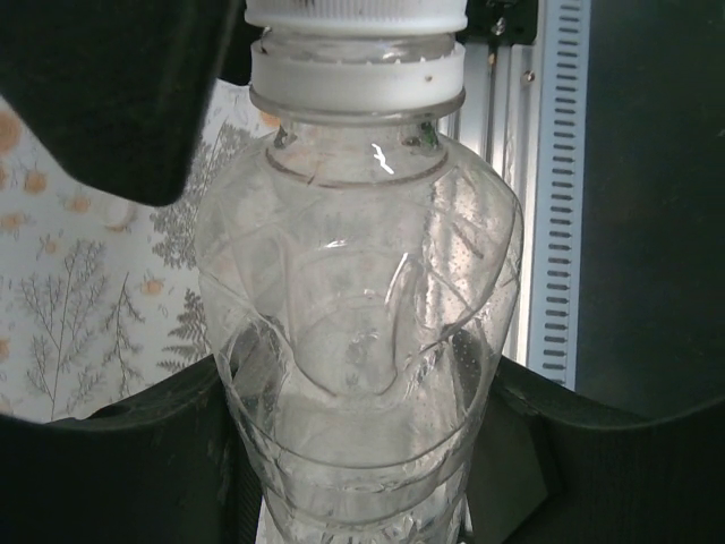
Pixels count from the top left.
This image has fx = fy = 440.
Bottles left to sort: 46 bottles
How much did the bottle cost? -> Can't tell from the photo
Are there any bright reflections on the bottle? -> Yes, some bright glints
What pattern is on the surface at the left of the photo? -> Grey plant sprigs and orange spots
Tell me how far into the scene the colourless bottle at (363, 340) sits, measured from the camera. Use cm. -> 7 cm
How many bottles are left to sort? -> There are 46 bottles left to sort.
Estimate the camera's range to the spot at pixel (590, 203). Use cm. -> 38 cm
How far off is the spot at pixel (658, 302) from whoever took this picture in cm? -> 37 cm
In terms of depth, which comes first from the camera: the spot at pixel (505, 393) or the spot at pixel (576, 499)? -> the spot at pixel (576, 499)
